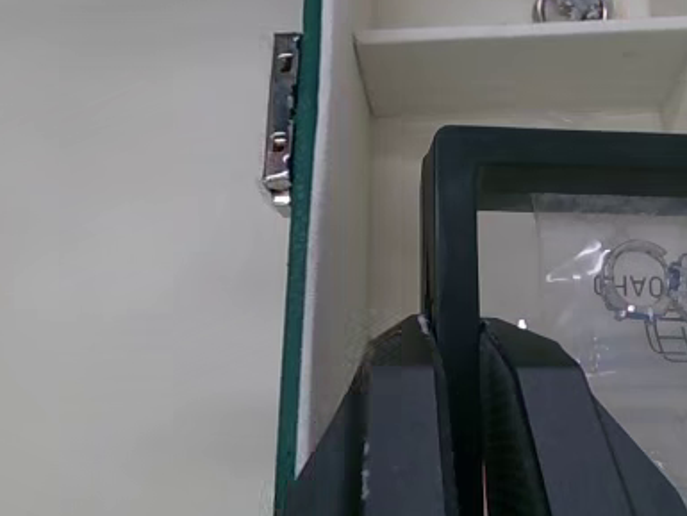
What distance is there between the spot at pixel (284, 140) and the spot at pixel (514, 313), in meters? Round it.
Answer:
0.05 m
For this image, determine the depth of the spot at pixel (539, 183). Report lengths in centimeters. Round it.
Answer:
11 cm
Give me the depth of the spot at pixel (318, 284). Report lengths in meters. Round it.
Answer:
0.12 m
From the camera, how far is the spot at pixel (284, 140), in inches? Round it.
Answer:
5 in
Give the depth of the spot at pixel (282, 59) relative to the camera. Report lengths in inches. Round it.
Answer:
5 in
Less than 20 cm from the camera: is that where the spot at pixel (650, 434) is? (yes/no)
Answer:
Yes
